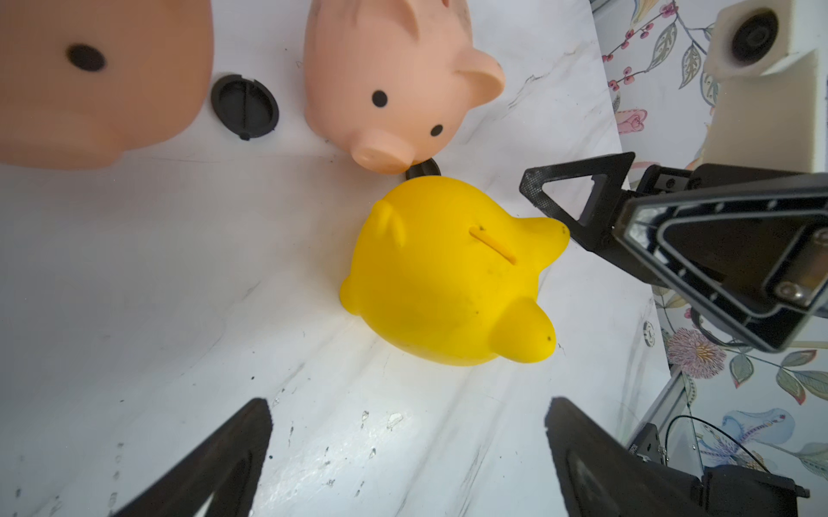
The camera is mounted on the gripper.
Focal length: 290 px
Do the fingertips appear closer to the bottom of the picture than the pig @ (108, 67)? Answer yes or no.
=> yes
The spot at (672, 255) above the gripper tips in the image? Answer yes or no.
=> yes
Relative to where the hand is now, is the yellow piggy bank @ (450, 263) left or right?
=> right
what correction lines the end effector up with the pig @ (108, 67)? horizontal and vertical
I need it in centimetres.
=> 8.9 cm left, 9.5 cm up
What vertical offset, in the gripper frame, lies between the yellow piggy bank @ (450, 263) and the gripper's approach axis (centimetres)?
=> 2.8 cm up
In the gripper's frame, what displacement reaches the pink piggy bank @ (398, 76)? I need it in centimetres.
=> 0.6 cm left, 9.6 cm up, 9.6 cm forward
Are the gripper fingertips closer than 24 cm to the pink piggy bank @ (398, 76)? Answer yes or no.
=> yes
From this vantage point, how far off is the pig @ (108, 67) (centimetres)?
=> 8.5 cm
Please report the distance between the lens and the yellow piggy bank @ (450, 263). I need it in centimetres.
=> 12.4 cm
